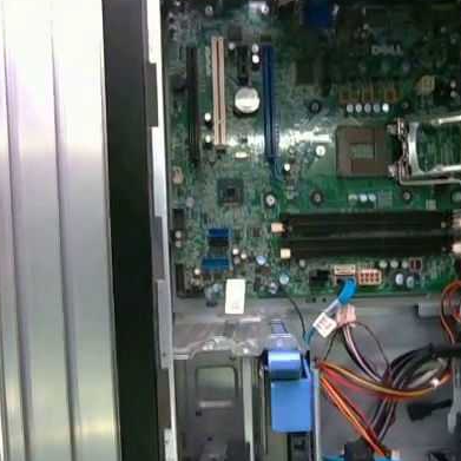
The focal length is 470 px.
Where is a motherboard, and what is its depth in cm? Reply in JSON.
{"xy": [285, 106], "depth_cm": 38.1}
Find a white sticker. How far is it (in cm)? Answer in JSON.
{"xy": [236, 285], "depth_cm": 33.0}
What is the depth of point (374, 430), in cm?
33.9
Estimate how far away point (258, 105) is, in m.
0.38
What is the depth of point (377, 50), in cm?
38.1
